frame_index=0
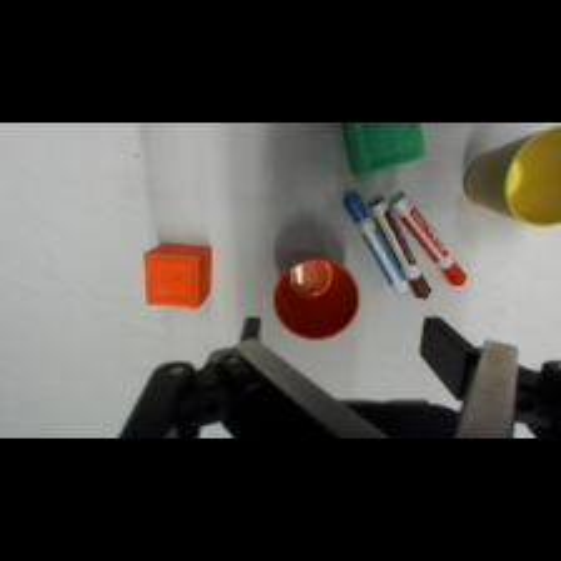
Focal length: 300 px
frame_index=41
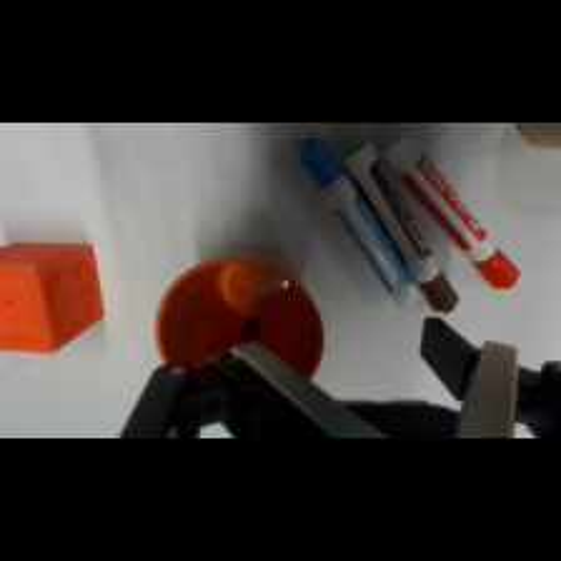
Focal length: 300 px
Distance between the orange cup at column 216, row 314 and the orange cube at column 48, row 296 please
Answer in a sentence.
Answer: Between the orange cup at column 216, row 314 and the orange cube at column 48, row 296, the distance is 0.097m.
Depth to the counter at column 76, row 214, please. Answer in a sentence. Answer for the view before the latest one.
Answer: In camera coordinates, the counter at column 76, row 214 has a depth of 0.339m.
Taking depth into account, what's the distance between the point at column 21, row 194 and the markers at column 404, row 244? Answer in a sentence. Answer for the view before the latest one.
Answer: The real-world distance between the point at column 21, row 194 and the markers at column 404, row 244 is approximately 0.423m.
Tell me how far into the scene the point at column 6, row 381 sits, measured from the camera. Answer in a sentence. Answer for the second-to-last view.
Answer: The distance from the camera to the point at column 6, row 381 is 0.404m.
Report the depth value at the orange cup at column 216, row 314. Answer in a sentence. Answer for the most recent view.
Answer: Seen from the camera, the orange cup at column 216, row 314 lies at a depth of 0.203m.
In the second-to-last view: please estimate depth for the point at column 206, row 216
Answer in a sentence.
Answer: The camera's distance to the point at column 206, row 216 comes out to 0.337m.
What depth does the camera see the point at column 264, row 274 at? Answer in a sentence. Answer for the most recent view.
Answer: The point at column 264, row 274 lies at roughly 0.214m from the camera.
